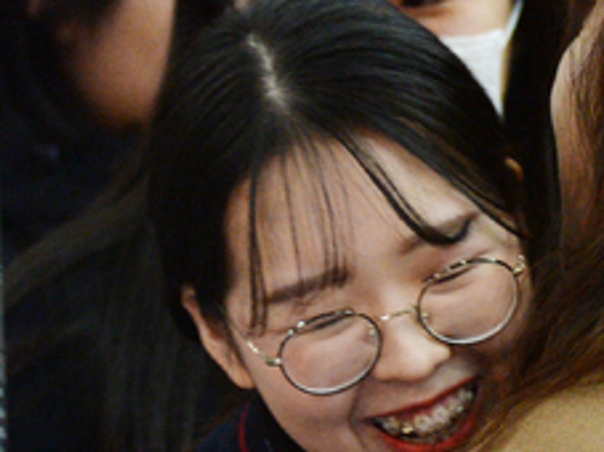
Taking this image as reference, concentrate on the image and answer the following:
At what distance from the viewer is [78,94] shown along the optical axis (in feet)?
16.1

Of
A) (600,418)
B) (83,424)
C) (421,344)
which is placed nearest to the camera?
(600,418)

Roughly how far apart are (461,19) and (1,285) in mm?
544

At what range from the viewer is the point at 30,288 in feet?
13.9

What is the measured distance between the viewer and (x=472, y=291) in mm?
3304

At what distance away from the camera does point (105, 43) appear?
4805 millimetres

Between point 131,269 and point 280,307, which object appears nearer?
point 280,307

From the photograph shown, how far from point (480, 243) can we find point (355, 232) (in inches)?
5.4

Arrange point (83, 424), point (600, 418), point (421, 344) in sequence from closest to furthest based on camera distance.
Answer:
1. point (600, 418)
2. point (421, 344)
3. point (83, 424)

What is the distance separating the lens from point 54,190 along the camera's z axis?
4.69m

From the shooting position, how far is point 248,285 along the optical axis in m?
3.35

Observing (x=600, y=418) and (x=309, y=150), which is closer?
(x=600, y=418)

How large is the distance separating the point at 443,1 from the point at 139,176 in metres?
0.36

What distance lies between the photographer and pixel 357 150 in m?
3.29

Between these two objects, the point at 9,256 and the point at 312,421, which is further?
the point at 9,256

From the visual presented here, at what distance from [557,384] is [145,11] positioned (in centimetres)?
206

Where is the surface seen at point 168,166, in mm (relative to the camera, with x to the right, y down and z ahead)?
(-113, -51, 3519)

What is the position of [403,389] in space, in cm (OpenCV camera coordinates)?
(8, 13, 330)

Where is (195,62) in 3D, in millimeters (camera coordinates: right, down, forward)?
(-92, -141, 3577)

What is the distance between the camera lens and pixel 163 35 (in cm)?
479

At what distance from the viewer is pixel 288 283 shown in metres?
3.29

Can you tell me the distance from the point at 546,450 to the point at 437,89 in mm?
762

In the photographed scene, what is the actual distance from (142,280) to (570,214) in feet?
3.74
